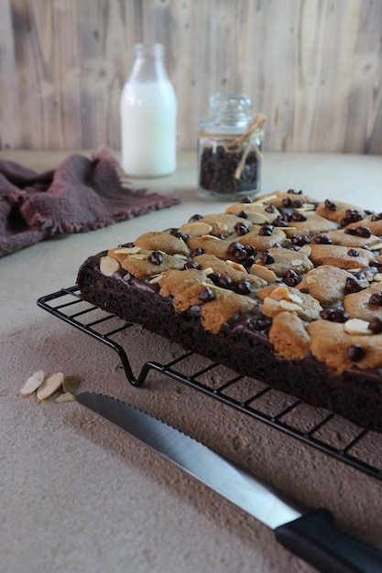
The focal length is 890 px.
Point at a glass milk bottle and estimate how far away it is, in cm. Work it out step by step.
Position in the image: (148, 115)
Edge pixels: (148, 44), (148, 176)
Apparent span = 176 - 44 = 132 px
Real span ≈ 20.0 cm
Distance = focal length × real span / apparent span = 890 × 20.0 / 132 = 134.8 cm
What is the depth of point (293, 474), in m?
0.748
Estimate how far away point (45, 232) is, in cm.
112.8
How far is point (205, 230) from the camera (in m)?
0.922
